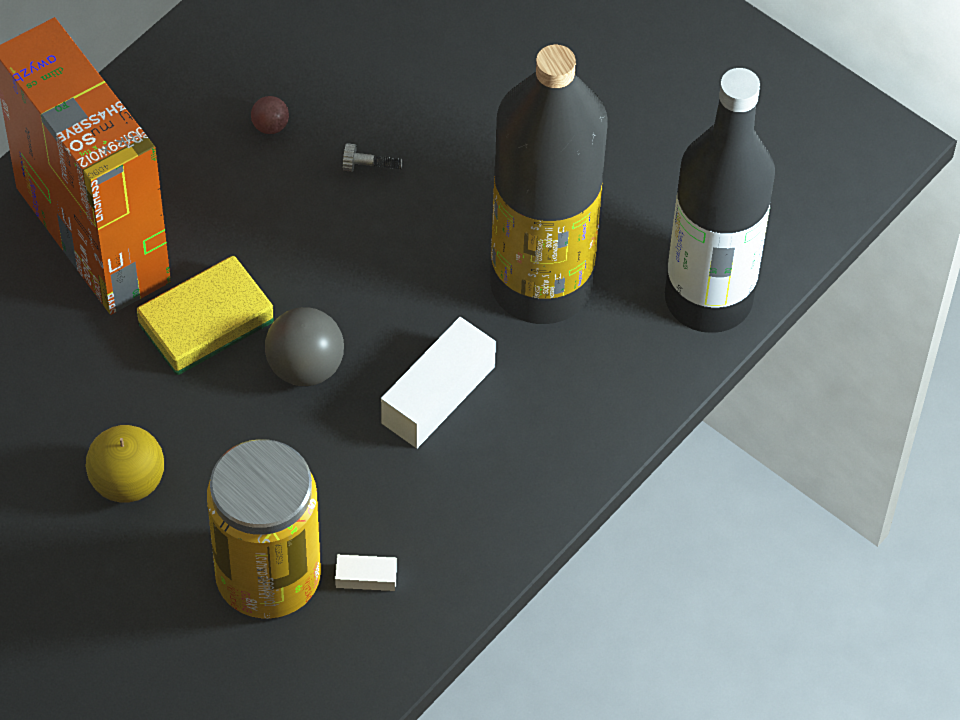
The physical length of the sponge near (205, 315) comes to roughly 0.10 metres.
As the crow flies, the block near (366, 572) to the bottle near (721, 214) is 0.40 metres.
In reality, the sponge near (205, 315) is 0.07 metres wide.
